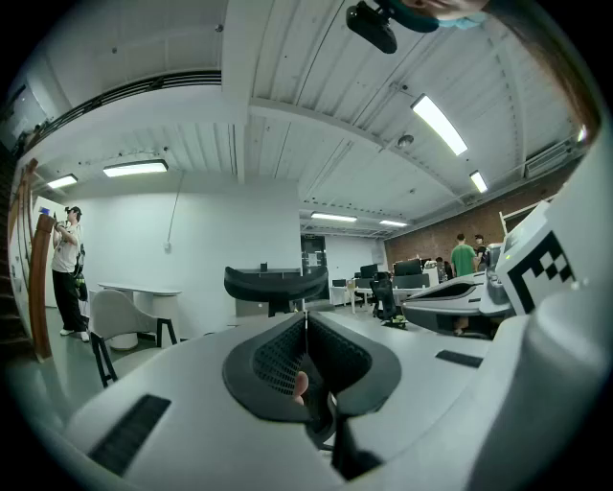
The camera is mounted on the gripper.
From the camera, how far is the surface at (243, 319)?
1) 1.50 metres 2) 3.54 metres 3) 2.31 metres 4) 0.98 metres
Answer: 1
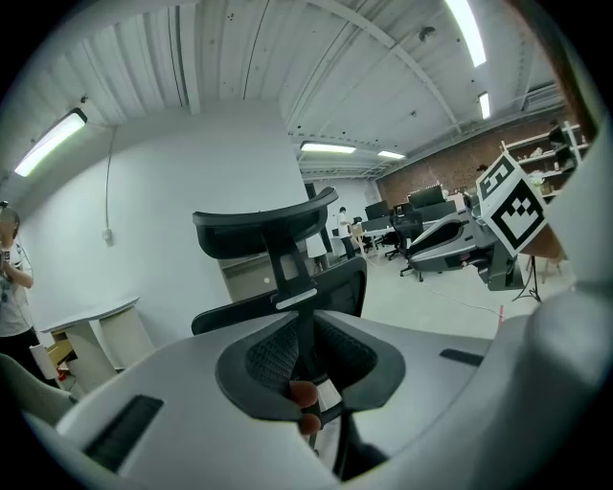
From the camera, how far is the surface at (234, 274)?
1) 2.00 metres 2) 0.56 metres 3) 1.06 metres
Answer: 3
